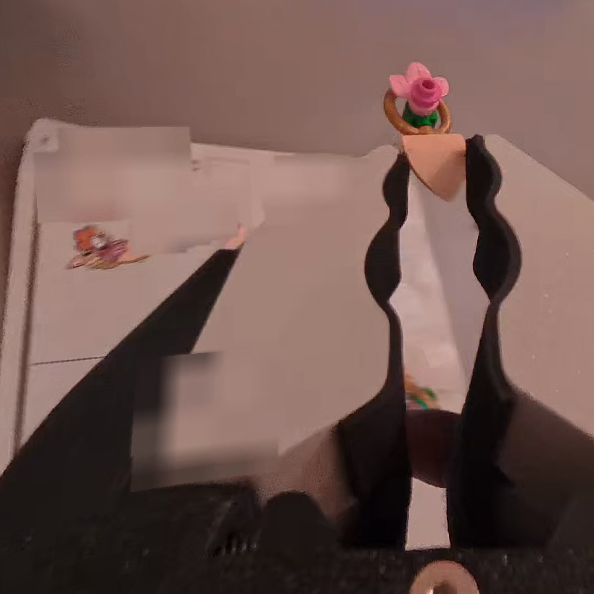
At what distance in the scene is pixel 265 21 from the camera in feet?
1.10

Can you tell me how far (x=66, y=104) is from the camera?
0.923ft

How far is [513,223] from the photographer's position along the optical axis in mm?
93

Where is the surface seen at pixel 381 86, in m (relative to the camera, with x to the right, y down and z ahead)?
(0.051, -0.130, 0.340)

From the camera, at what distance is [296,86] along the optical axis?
0.32m

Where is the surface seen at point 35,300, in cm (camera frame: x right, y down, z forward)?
(-8.9, -0.3, 24.6)

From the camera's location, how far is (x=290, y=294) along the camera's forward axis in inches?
3.52

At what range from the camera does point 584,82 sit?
406 mm

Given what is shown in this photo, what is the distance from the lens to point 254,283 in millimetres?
93

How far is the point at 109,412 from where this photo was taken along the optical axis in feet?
0.26

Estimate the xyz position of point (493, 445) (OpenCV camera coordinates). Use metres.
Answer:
(0.027, 0.019, 0.079)

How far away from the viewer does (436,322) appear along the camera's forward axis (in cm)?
28.4
